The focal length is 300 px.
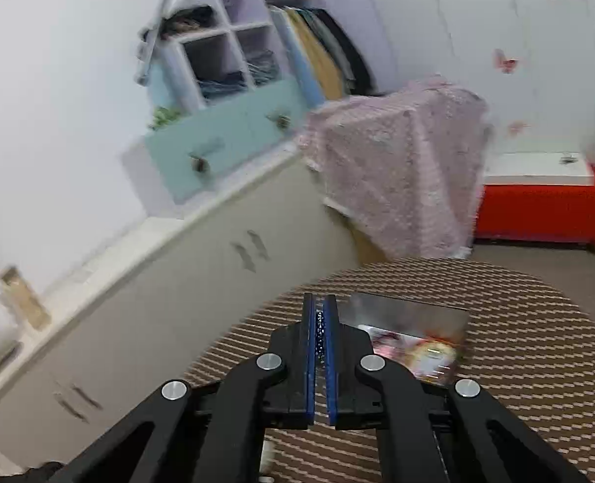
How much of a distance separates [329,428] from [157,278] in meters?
0.67

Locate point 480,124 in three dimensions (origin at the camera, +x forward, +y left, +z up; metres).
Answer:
(1.137, -0.837, 0.533)

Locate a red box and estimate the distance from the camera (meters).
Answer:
(540, 208), 1.010 meters

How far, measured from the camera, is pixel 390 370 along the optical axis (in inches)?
2.94

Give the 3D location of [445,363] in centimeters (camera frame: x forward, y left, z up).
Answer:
(27.0, -15.0, -12.9)

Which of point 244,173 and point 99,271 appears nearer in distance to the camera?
point 99,271

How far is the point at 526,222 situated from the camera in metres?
1.09

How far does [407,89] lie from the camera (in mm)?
1221

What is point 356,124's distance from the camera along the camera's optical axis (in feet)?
3.28

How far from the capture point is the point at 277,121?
3.758 ft

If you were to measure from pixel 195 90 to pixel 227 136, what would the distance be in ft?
0.67

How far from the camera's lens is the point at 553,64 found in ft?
2.75

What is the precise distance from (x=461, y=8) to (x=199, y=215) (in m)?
1.49

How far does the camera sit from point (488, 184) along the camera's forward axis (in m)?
1.17

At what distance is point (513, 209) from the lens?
1108mm

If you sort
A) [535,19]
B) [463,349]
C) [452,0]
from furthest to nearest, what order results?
[452,0], [535,19], [463,349]

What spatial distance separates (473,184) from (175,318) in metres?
1.27

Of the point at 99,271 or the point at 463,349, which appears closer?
the point at 463,349
